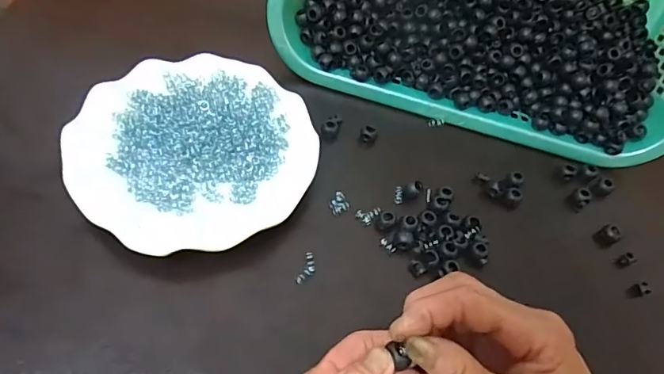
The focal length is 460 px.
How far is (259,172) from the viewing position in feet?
1.198

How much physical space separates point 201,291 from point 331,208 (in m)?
0.117

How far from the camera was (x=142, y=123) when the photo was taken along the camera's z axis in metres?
0.368

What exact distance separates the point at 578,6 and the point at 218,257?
40.0cm

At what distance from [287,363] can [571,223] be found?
0.908 feet

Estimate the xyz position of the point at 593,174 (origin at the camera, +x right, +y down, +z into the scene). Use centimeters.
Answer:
(24.0, -1.1, 42.4)

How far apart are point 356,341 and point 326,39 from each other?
11.04 inches

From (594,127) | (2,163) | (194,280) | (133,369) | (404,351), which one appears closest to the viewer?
(404,351)

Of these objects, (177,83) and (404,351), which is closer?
(404,351)

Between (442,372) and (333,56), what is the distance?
0.297m

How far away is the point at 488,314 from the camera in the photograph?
0.777ft

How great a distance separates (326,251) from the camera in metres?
0.347

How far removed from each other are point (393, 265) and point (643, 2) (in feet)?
1.136

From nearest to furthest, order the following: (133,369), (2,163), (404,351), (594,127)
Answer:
(404,351) → (133,369) → (2,163) → (594,127)

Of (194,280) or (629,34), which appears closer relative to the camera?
(194,280)

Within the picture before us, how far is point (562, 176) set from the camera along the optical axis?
1.381 feet

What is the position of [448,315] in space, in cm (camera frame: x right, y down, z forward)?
(6.1, 6.8, 24.3)

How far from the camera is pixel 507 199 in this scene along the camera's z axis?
395 millimetres

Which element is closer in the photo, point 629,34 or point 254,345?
point 254,345

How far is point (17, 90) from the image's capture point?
0.398m

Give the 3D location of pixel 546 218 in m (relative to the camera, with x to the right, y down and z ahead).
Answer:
(0.190, 0.028, 0.409)

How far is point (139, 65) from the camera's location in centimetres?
39.1

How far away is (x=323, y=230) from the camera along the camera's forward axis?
1.170 ft
